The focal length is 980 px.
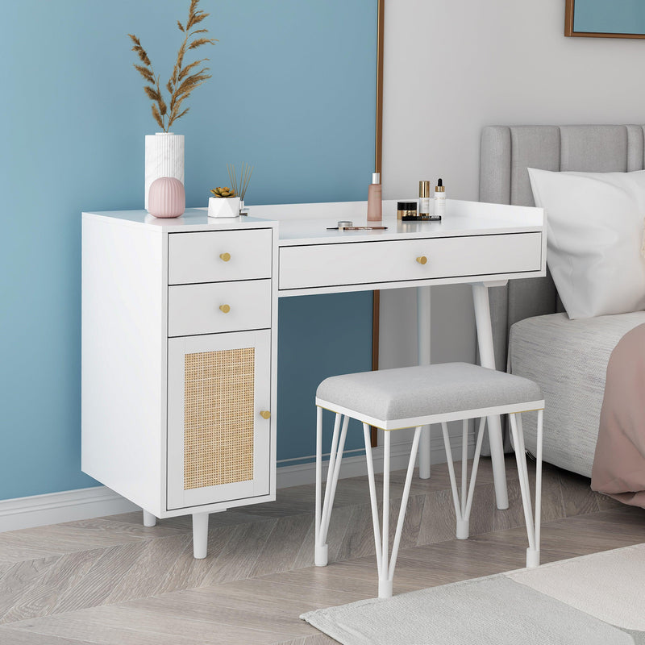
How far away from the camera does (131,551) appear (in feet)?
7.91

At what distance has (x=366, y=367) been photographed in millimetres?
3031

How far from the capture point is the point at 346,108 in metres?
2.88

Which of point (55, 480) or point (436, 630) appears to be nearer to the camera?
point (436, 630)

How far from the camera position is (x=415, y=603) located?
2.12m

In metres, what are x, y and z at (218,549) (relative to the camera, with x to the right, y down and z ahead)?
(-0.26, 0.56, 2.44)

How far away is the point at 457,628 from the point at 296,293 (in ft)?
2.71

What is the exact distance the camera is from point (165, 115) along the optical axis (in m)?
2.60

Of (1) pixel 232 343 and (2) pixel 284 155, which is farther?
(2) pixel 284 155

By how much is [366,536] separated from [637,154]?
5.50 ft

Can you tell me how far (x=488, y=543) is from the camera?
250 centimetres

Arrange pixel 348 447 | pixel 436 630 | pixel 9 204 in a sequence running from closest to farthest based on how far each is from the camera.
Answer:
pixel 436 630
pixel 9 204
pixel 348 447

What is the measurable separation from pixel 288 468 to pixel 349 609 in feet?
2.83

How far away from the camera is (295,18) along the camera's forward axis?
276cm

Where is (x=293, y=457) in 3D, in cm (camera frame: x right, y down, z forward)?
(-9, 40, 293)

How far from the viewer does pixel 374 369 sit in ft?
10.1

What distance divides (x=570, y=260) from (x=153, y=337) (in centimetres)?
144

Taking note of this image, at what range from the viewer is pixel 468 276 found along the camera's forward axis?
2.54m

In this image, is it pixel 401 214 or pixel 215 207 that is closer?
pixel 215 207

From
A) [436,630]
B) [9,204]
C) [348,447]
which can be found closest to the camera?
[436,630]

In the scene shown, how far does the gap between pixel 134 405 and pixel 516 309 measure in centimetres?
140

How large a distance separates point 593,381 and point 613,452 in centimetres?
26

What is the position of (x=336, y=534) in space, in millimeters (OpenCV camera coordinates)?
(36, 547, 2535)
